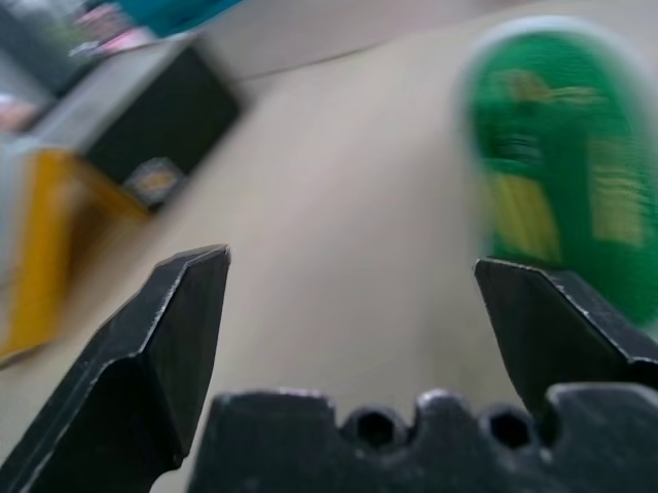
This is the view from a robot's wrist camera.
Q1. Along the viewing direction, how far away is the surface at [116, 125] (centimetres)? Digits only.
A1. 26.0

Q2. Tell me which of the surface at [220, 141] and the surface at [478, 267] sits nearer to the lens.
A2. surface at [478, 267]

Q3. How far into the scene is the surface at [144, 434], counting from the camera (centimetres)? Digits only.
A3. 6.2

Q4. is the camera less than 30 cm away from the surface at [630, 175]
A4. yes

